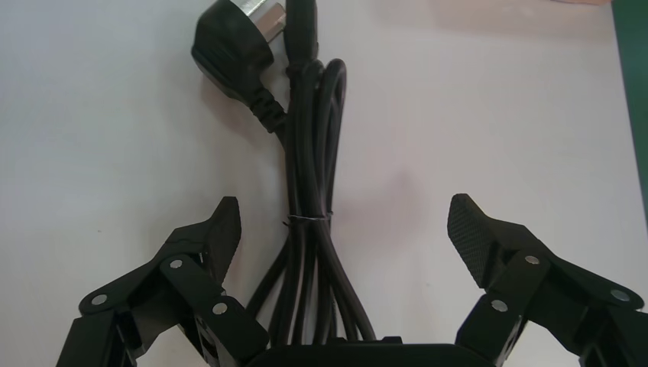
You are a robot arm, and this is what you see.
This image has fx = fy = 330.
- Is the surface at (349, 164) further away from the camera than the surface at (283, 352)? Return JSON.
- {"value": true}
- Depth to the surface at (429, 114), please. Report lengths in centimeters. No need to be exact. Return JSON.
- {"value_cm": 20}
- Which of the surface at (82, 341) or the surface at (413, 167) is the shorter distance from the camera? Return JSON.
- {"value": "surface at (82, 341)"}
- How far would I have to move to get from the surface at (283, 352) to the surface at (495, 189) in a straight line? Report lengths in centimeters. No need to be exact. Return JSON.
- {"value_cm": 19}
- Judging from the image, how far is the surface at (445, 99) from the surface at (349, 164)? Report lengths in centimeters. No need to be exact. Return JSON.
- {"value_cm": 8}
